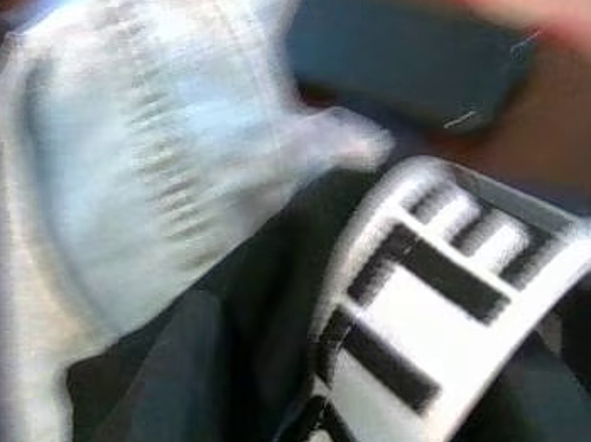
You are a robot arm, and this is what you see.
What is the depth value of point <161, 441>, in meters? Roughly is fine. 0.07
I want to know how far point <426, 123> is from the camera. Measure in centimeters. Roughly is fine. 33
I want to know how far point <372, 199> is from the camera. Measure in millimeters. 102
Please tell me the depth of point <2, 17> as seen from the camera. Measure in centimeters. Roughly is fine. 45
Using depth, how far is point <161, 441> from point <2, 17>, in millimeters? 445
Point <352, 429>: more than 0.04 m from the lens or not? yes
